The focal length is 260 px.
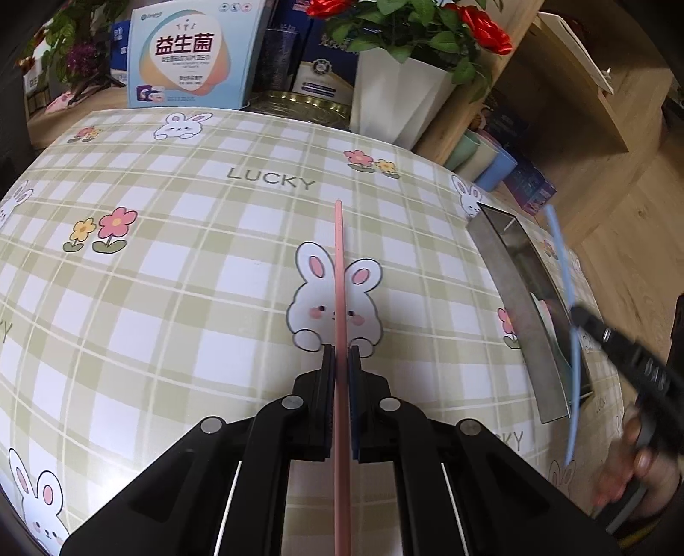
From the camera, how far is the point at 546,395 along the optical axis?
19.0 centimetres

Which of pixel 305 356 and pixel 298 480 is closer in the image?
pixel 298 480

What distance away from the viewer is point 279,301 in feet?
0.588

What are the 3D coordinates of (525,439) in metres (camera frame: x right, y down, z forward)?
(0.179, 0.150, 0.174)

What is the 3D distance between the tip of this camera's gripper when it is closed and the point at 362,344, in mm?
54

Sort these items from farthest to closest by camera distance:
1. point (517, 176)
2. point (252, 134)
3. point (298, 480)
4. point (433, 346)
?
point (517, 176)
point (252, 134)
point (433, 346)
point (298, 480)

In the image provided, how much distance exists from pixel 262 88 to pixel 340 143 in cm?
30.0

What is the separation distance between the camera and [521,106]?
515 millimetres

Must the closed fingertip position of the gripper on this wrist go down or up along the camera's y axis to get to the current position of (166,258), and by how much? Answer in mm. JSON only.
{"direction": "up", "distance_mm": 54}

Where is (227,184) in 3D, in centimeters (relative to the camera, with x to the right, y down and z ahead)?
(-11.0, -9.8, 22.7)

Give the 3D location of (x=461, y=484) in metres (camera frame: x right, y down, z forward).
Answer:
(0.033, 0.054, 0.050)

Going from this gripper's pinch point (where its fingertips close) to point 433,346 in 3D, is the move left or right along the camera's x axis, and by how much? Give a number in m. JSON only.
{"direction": "right", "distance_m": 0.076}

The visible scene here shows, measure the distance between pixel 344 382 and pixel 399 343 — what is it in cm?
8.1

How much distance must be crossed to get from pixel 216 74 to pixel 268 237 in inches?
15.11

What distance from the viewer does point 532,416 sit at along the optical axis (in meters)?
0.190

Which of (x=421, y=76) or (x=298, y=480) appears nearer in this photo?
(x=298, y=480)

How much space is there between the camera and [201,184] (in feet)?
0.712

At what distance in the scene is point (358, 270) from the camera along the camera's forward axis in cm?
21.8

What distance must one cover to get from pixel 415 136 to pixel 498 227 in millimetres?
205

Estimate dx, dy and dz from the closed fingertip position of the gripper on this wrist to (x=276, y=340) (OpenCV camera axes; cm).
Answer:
(-4.1, 0.1, 3.3)

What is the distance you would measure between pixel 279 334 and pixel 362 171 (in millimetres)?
239

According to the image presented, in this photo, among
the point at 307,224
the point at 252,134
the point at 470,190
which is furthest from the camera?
the point at 470,190

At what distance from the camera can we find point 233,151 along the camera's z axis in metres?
0.260

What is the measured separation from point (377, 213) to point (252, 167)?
0.145 metres

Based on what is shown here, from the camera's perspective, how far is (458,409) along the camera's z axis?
174 mm

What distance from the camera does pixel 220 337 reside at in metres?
0.152

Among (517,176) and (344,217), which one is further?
(517,176)
